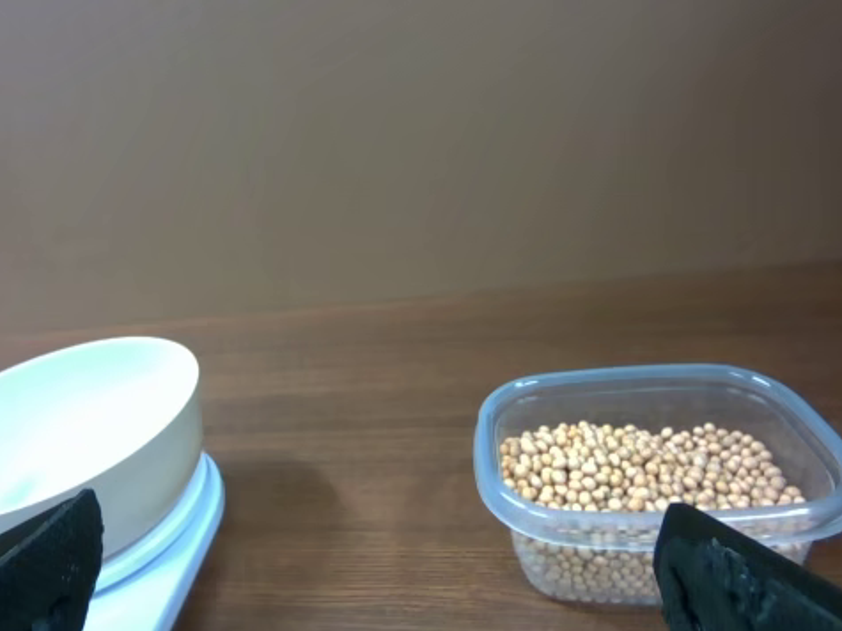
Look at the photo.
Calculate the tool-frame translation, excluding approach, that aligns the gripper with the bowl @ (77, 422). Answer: left 20.8 cm and down 15.5 cm
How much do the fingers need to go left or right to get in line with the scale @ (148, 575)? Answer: left 12.5 cm
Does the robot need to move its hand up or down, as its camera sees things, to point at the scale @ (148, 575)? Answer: down
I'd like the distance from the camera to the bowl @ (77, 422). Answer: ~38.8 cm
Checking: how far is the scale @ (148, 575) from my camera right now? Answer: ~30.4 cm
